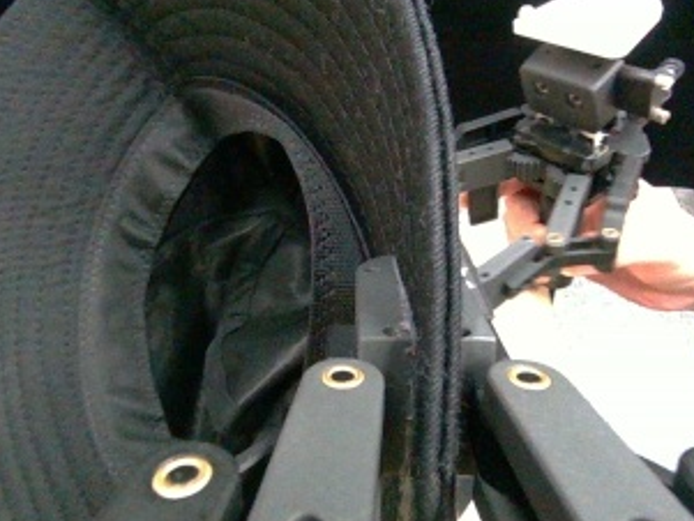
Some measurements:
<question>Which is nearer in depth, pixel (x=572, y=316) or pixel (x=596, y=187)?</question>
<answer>Depth-wise, of pixel (x=572, y=316) and pixel (x=596, y=187), the nearer is pixel (x=596, y=187).</answer>
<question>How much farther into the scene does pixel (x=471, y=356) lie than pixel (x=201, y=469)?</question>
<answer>Measured from the camera, pixel (x=471, y=356) sits behind pixel (x=201, y=469) by 2.1 cm.</answer>
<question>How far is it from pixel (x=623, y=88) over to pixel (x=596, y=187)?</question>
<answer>Straight-line distance, pixel (x=623, y=88) to pixel (x=596, y=187): 4.7 cm.</answer>
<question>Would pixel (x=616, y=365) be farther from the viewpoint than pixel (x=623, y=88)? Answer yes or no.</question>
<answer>yes</answer>
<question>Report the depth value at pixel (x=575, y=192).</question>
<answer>Along the camera's viewing axis, pixel (x=575, y=192) is 23.0 cm out.</answer>
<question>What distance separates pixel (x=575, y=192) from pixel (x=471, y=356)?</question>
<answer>Straight-line distance, pixel (x=575, y=192) to pixel (x=471, y=356): 18.2 cm.</answer>
